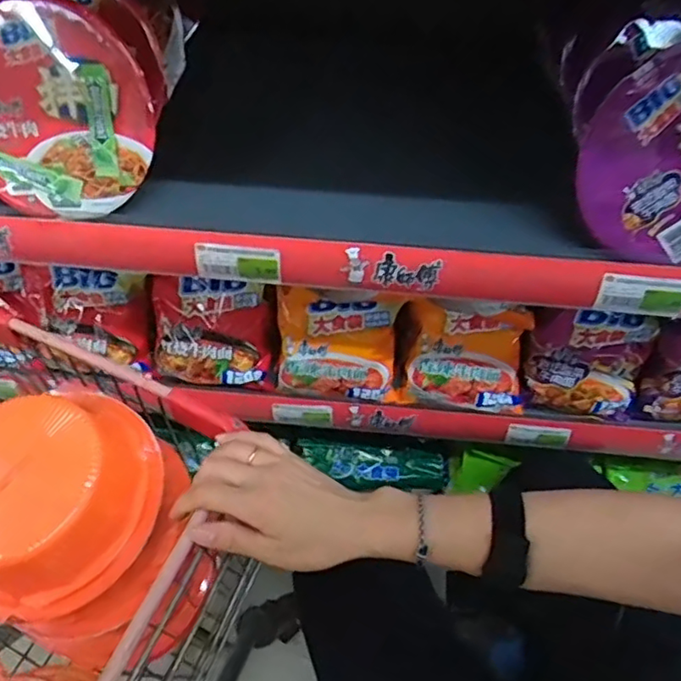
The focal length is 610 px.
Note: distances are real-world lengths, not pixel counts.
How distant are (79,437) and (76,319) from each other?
32.3cm

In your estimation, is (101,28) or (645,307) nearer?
(101,28)

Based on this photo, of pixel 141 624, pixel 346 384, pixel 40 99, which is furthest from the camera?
pixel 346 384

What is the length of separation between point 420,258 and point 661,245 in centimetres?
20.8

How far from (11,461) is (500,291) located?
43.1 centimetres

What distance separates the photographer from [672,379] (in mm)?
722

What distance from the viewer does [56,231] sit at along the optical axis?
22.25 inches

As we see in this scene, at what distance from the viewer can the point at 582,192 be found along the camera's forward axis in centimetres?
52.7

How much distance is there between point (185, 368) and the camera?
768 mm

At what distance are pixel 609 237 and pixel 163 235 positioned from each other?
39.6cm

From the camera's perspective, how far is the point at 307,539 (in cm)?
42.0

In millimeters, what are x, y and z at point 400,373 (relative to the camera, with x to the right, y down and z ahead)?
(77, 43, 786)

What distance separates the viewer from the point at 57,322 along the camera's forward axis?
75.1 centimetres

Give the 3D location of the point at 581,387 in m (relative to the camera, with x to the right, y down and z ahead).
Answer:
(0.290, 0.057, 0.735)

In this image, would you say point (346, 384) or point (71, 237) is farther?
point (346, 384)

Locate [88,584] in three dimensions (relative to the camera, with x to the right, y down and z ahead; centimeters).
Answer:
(-19.3, 18.7, 46.7)

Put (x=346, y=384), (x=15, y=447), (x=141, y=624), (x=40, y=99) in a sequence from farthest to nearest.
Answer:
(x=346, y=384) > (x=40, y=99) > (x=15, y=447) > (x=141, y=624)

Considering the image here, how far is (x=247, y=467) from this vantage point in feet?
1.480

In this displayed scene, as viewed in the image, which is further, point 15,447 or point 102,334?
point 102,334

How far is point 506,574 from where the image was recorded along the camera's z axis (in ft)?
1.328

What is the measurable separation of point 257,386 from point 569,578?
1.529ft

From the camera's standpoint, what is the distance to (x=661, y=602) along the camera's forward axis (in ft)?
1.269

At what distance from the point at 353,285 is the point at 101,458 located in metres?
0.266
